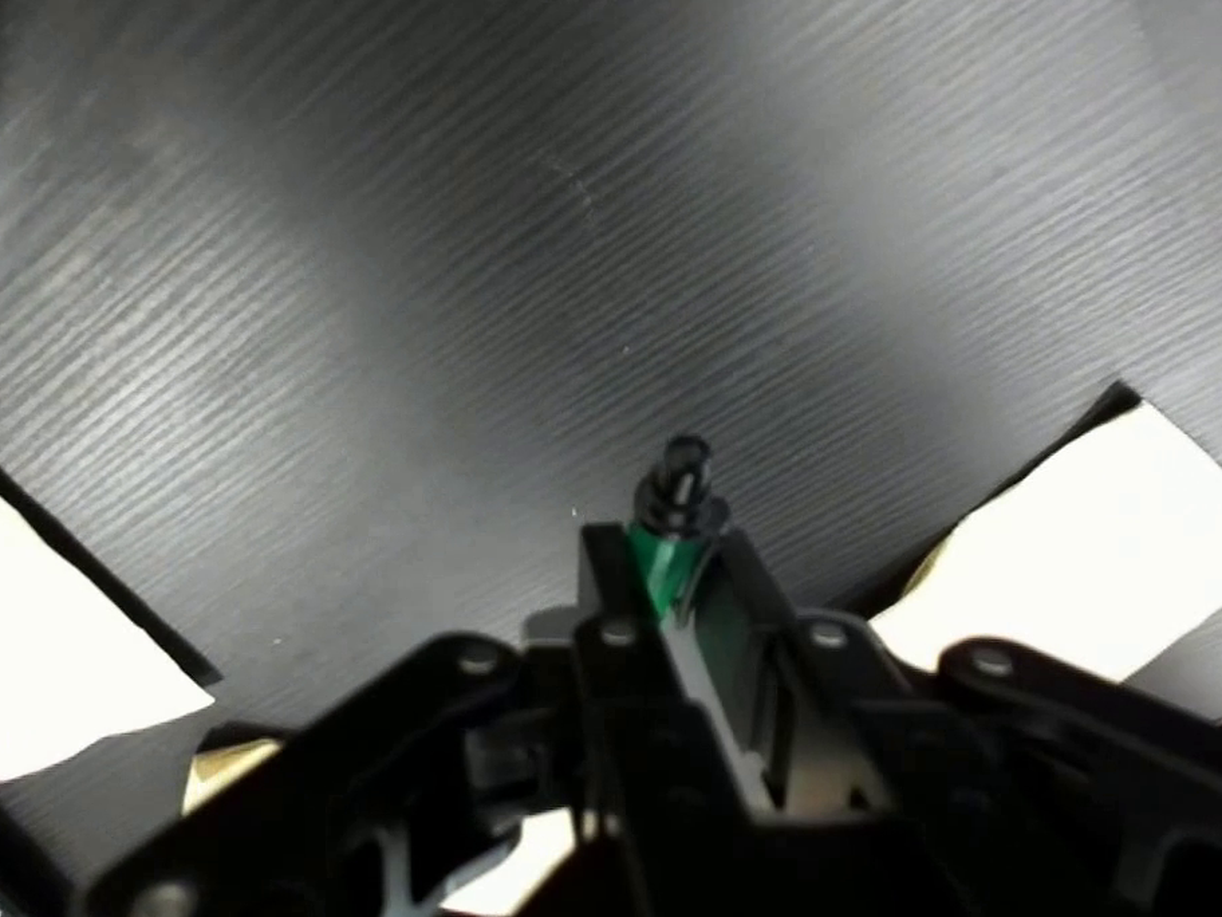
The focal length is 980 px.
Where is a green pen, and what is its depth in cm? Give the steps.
Position in the image: (674, 524)
Edges: (633, 504), (708, 544)
Span in the image = sqrt((708 - 633)**2 + (544 - 504)**2) = 85 px
True span ~ 1.3 cm
Distance from the camera = focal length * true span / span in the image = 980 * 1.3 / 85 = 15.0 cm
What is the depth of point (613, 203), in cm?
25.0
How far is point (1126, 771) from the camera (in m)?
0.103
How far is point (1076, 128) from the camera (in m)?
0.242
